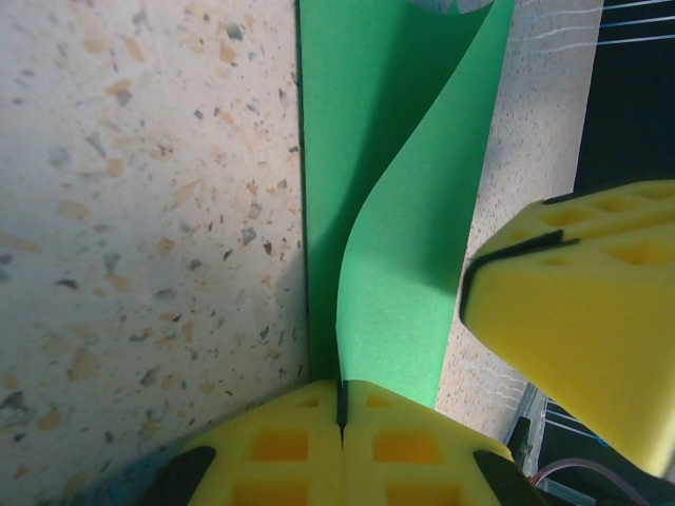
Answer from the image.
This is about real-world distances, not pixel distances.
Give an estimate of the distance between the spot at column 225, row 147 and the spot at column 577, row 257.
6.5 cm
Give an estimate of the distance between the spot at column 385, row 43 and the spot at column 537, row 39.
17.3 cm
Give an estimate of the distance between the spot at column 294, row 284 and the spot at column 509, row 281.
4.2 cm
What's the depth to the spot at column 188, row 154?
5.9 cm
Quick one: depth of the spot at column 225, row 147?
6.4 cm
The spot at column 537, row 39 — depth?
21.5 cm
